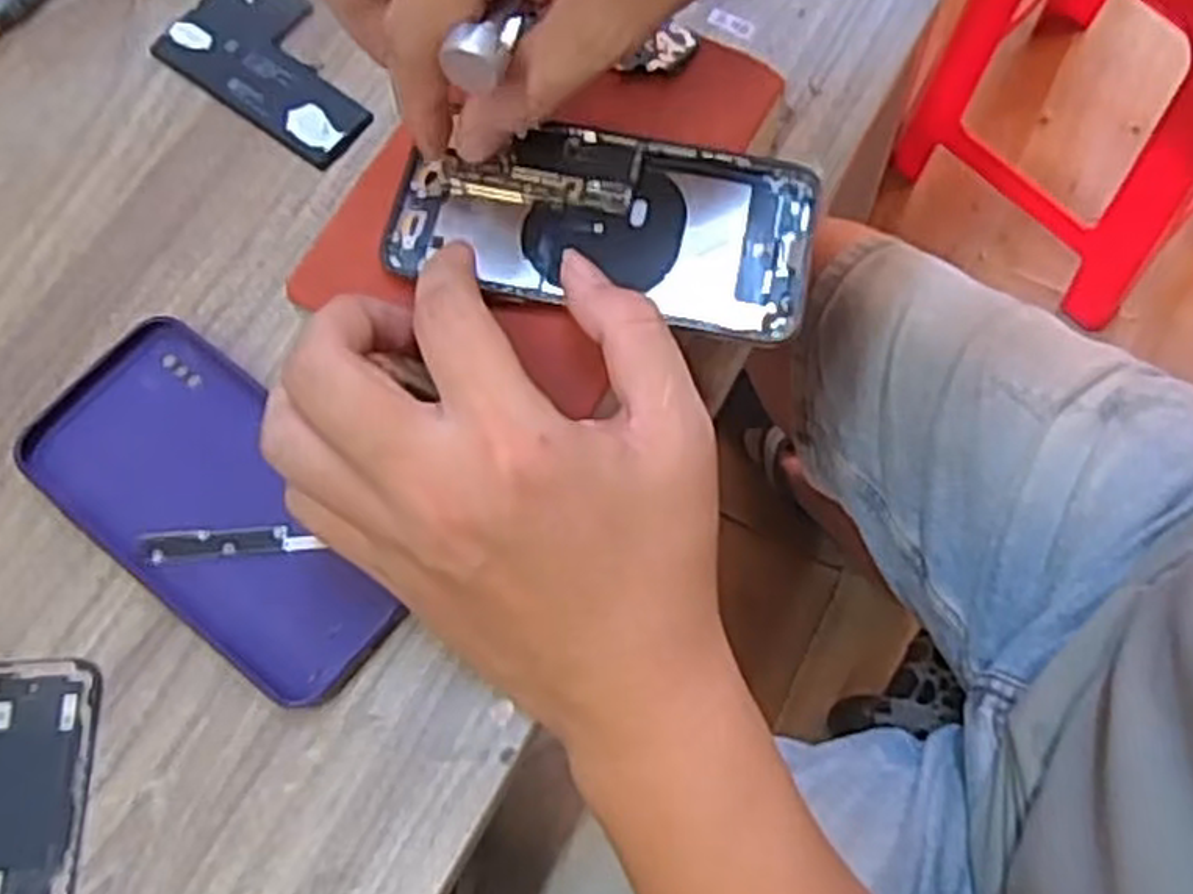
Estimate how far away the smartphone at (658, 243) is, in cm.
37.1
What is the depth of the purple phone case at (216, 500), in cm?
37.4
